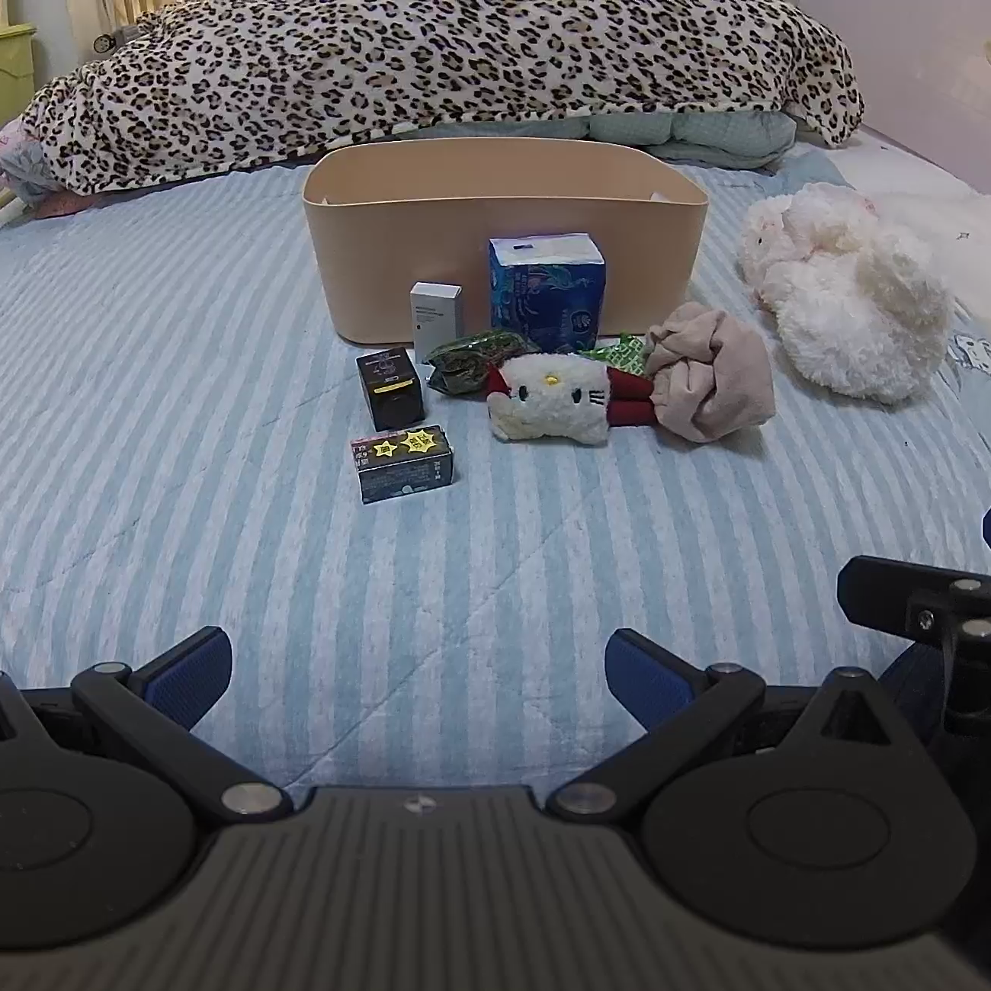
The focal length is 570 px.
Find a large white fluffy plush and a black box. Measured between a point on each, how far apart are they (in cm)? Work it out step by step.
Large white fluffy plush: pixel (846, 290), depth ~ 32.4 cm
Black box: pixel (390, 385), depth ~ 33.3 cm
Difference in the image plane ~ 35.3 cm
Depth difference = 33.3 - 32.4 = 0.9 cm
Straight-line distance = sqrt(difference in the image plane**2 + depth difference**2) = sqrt(35.3**2 + 0.9**2) = 35.3 cm
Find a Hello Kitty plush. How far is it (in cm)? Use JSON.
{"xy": [553, 397], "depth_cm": 30.6}
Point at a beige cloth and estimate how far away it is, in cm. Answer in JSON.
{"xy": [710, 374], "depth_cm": 29.3}
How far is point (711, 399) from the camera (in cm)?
29.7
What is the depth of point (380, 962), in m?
0.037
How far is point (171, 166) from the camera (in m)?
0.740
